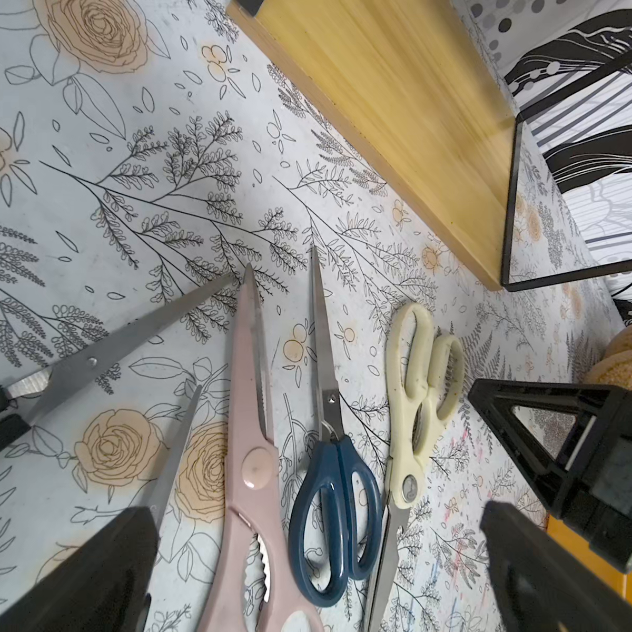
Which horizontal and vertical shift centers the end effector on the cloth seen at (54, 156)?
Left 9 cm, up 8 cm.
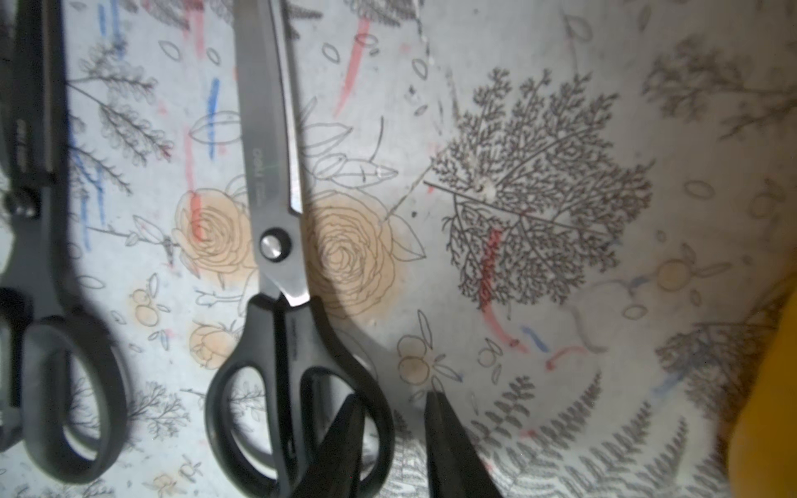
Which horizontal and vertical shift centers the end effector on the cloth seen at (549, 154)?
Right 4 cm, up 8 cm.
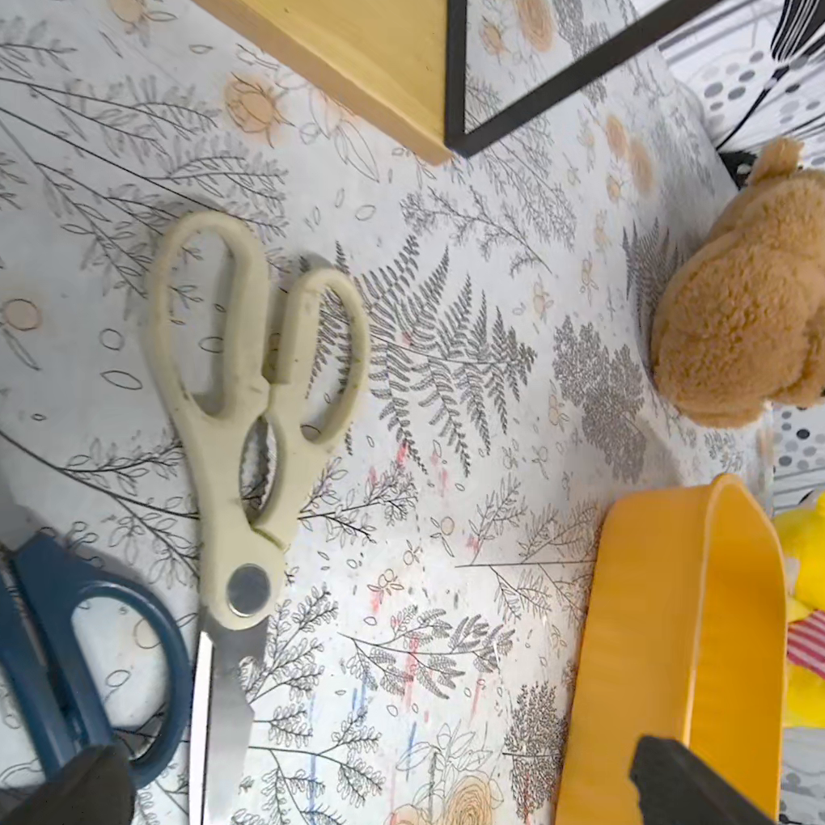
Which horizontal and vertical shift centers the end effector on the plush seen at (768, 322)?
Right 25 cm, up 0 cm.
